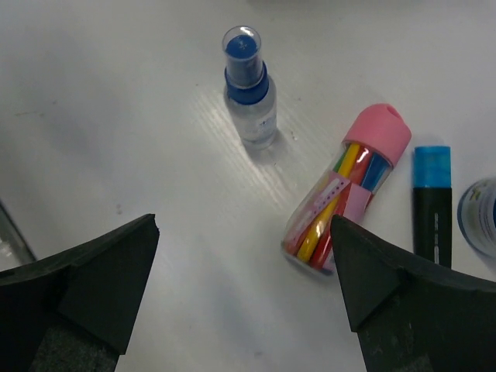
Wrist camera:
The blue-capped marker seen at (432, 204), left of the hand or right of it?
right
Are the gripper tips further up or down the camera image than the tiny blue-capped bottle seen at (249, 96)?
Down
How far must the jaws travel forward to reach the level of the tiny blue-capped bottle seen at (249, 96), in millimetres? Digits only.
52
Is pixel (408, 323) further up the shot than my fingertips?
No
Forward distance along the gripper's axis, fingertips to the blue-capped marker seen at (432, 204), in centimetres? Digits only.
5.2
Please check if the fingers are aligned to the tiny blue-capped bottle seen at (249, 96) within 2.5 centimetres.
No
